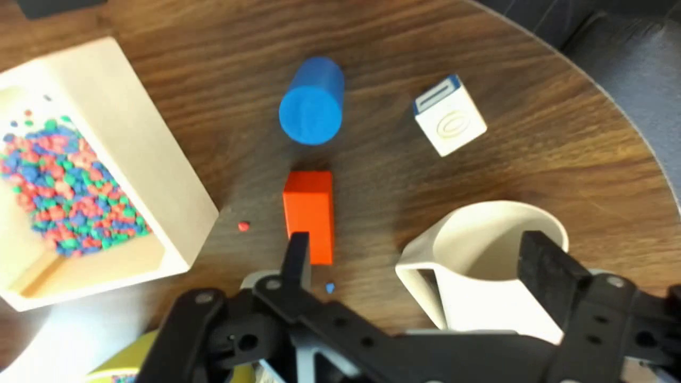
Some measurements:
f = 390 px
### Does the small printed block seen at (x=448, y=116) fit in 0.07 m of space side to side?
Yes

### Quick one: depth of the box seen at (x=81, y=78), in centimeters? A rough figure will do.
It's roughly 19 cm from the lens.

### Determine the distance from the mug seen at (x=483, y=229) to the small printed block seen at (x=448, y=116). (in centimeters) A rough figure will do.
Around 9 cm, point to point.

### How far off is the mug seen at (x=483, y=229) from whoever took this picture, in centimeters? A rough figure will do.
26 cm, roughly.

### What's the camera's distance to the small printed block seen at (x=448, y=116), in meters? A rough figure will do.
Depth: 0.21 m.

